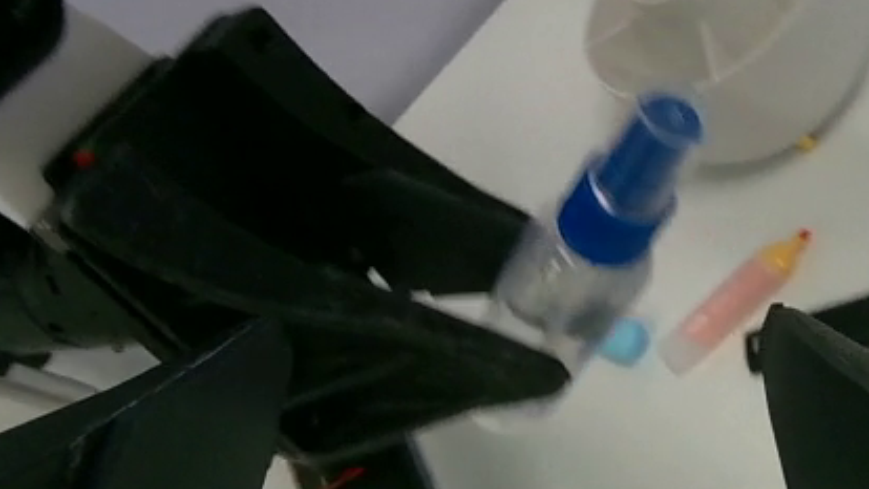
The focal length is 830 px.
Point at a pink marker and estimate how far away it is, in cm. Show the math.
Pixel: (746, 290)
Edges: (670, 367), (806, 231)
Size in pixels = sqrt((806 - 670)**2 + (367 - 231)**2) = 192 px
Actual size ~ 10.4 cm
Distance from the camera = focal length * actual size / size in pixels = 830 * 10.4 / 192 = 45.0 cm
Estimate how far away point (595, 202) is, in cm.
17.1
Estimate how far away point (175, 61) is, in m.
0.218
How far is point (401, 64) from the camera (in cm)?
76.9
